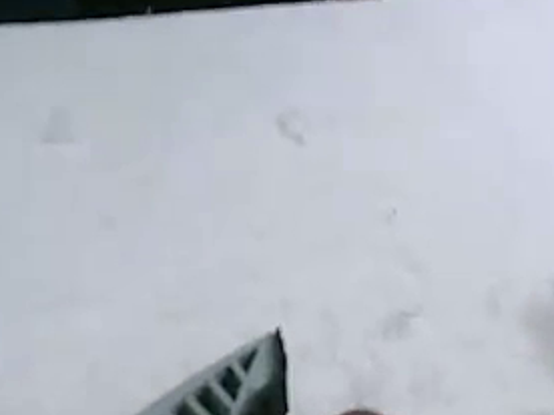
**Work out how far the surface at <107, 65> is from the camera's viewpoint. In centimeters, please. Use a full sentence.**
Looking through the camera, the surface at <107, 65> is about 49.5cm away.

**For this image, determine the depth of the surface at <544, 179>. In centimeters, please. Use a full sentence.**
The camera sees the surface at <544, 179> at a depth of 45.4cm.

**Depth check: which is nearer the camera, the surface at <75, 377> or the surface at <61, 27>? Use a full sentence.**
Of the surface at <75, 377> and the surface at <61, 27>, the shallower in depth is the surface at <75, 377>.

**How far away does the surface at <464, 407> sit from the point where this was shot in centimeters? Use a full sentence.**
In camera coordinates, the surface at <464, 407> has a depth of 33.6cm.

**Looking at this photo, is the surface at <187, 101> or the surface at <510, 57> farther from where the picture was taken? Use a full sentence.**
Looking at the surface at <187, 101> and the surface at <510, 57>, the one further back is the surface at <510, 57>.

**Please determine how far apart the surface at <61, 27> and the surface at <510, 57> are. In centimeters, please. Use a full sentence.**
The direct distance between the surface at <61, 27> and the surface at <510, 57> works out to 27.0cm.

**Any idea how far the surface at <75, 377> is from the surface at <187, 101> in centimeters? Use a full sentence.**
Measured point to point, the surface at <75, 377> and the surface at <187, 101> are 18.8cm apart.

